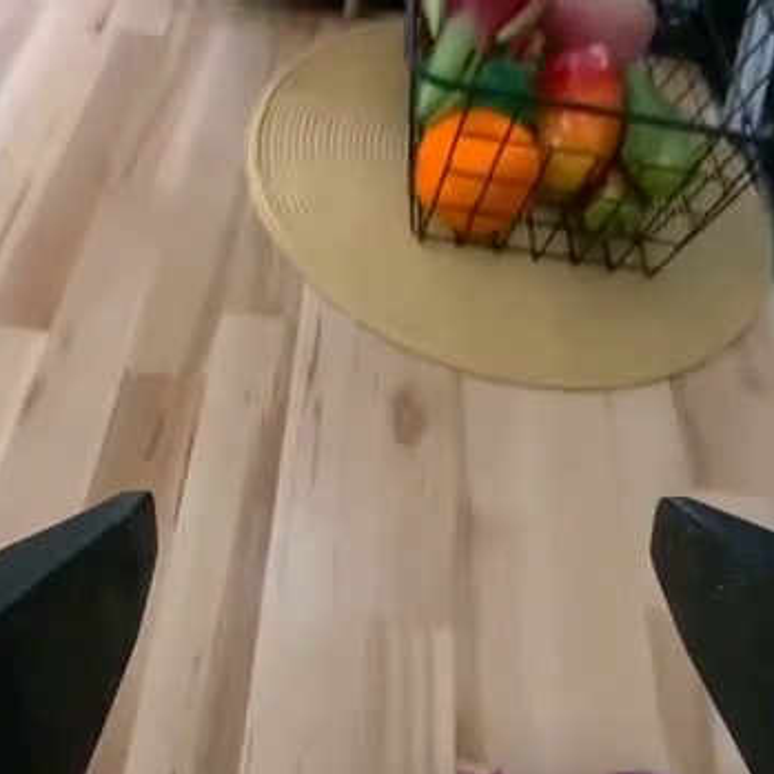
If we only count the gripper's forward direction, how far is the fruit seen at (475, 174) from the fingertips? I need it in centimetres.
32.4 centimeters
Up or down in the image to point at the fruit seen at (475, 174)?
up
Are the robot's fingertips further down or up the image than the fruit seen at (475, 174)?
down
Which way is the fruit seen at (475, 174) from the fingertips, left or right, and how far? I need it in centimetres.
5.6 centimeters to the right
